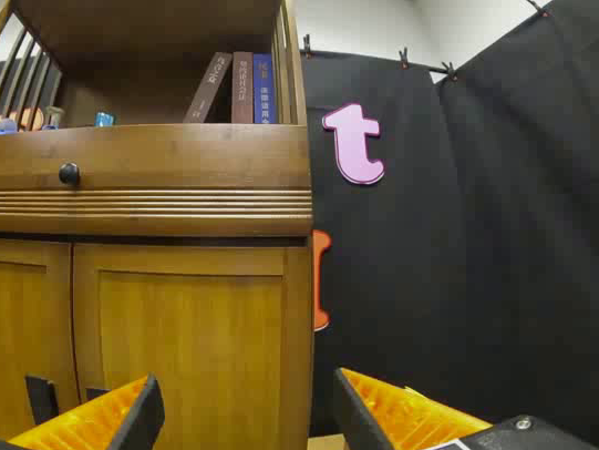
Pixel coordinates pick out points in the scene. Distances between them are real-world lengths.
The point at (x=142, y=149) lies at a distance from the point at (x=227, y=449) of about 45.7 centimeters.
Measured point to point, the point at (x=352, y=167) and the point at (x=468, y=283) are 59.0 centimeters apart.
Comparing how far the point at (x=468, y=283) and the point at (x=502, y=354) are from the camera, the nearer is the point at (x=502, y=354).
Comparing the point at (x=436, y=382) with the point at (x=142, y=149), the object at greater depth is the point at (x=436, y=382).
Seen from the camera, the point at (x=352, y=167) lies at a depth of 109.7 centimeters.
The point at (x=432, y=359) and the point at (x=227, y=449) differ in depth, and the closer of them is the point at (x=227, y=449).
